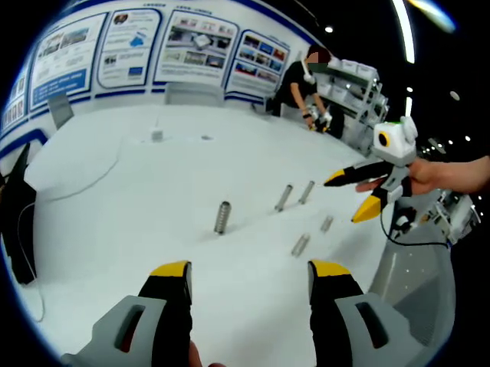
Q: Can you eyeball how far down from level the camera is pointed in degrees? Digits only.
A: 33
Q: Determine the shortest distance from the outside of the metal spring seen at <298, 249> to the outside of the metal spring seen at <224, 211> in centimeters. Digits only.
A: 10.8
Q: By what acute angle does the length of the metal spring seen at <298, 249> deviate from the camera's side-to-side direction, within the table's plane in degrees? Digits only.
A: 52
